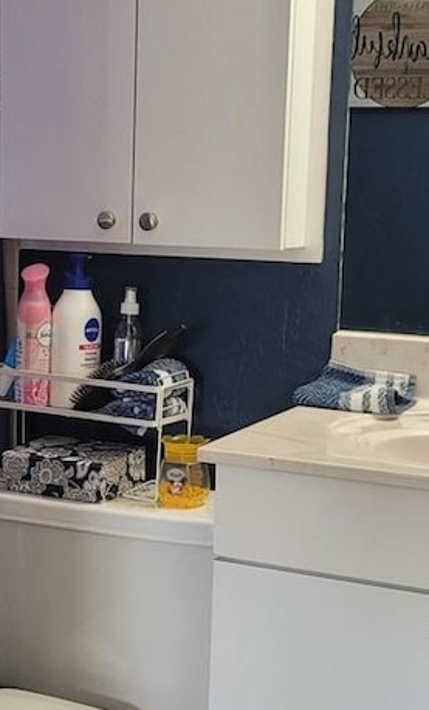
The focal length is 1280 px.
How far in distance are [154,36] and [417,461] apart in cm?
82

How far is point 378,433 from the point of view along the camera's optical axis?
195 cm

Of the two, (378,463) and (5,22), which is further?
(5,22)

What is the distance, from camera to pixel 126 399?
7.33 feet

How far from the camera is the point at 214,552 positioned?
184 centimetres

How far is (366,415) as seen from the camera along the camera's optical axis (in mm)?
2065

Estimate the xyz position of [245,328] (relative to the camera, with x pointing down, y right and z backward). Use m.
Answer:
(-0.05, 0.05, -2.29)

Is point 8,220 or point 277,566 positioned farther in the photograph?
point 8,220

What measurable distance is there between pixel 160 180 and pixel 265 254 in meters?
0.22

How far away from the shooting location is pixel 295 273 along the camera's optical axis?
224 centimetres

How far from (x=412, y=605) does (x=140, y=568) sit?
57cm

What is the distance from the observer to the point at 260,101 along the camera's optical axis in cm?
206

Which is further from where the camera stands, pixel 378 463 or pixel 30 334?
pixel 30 334

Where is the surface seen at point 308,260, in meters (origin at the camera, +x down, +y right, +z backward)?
(-0.16, 0.16, -2.21)

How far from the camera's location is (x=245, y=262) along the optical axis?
2279mm

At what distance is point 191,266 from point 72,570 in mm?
582

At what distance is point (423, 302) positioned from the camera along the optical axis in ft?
7.04

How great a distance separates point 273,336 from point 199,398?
189 mm

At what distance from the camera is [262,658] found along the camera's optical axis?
180 centimetres

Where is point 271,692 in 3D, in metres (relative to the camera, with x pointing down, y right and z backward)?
(0.47, 0.08, -1.80)

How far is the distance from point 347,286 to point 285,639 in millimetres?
671
